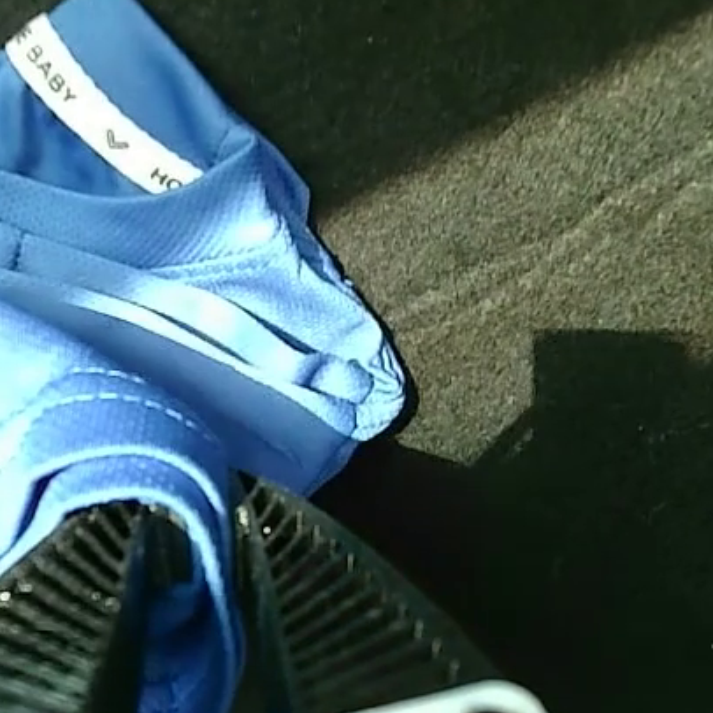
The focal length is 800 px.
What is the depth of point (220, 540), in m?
0.123
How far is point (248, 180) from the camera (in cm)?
16.8
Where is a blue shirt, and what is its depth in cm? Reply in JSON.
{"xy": [48, 366], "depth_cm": 14.3}
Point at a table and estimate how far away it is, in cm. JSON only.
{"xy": [641, 227], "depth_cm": 17.4}
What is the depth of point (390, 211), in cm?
17.6
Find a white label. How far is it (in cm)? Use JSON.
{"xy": [90, 115], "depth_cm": 17.2}
